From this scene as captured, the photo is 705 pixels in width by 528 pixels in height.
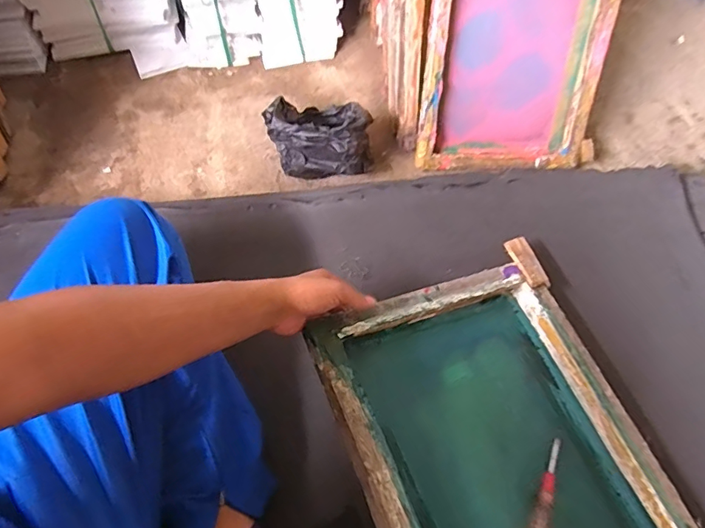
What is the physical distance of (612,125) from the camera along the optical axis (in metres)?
0.944

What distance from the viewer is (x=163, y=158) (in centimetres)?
87.3

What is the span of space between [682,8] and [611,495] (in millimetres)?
1047

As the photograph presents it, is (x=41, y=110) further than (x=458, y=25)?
Yes

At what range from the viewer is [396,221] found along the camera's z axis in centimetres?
74.4

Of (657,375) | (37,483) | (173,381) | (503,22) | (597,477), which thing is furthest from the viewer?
(503,22)

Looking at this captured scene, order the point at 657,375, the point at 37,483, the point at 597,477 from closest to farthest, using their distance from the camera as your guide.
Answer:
the point at 37,483, the point at 597,477, the point at 657,375

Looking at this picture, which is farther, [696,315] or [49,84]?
[49,84]

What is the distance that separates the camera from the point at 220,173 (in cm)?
85.7

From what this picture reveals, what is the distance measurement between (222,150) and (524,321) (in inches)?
24.17

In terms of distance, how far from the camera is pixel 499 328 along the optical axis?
2.236 feet

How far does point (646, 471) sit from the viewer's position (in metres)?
0.592

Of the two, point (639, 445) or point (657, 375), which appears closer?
point (639, 445)

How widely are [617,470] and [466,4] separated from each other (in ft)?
2.397

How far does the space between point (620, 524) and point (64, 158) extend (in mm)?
1035

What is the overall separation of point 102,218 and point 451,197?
51.0 centimetres

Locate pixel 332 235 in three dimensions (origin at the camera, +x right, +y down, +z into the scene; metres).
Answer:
(-0.032, -0.045, 0.738)

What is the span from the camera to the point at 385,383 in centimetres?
59.7

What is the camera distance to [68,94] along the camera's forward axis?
93.1cm

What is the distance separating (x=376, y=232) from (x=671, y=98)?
2.299 ft

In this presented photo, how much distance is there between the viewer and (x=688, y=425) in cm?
66.4

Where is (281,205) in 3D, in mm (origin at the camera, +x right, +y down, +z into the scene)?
(-115, -95, 751)

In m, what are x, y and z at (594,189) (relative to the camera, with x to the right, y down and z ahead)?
(0.380, -0.118, 0.770)
